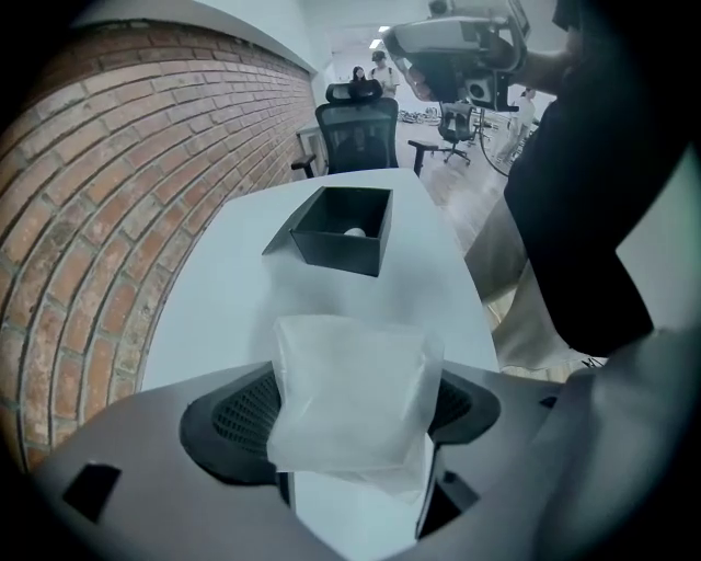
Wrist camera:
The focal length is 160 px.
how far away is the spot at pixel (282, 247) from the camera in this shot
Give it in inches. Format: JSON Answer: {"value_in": 11.0}
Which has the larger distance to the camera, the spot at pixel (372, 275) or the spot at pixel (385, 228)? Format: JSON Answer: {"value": "spot at pixel (372, 275)"}
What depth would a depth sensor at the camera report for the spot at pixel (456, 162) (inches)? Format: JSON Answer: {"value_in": 78.8}
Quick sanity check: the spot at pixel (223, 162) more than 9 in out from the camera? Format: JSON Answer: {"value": true}
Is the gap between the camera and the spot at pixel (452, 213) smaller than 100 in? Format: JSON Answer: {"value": true}
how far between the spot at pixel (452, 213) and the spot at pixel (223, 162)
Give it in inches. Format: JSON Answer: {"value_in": 69.5}
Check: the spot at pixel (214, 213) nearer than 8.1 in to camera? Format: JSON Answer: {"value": false}
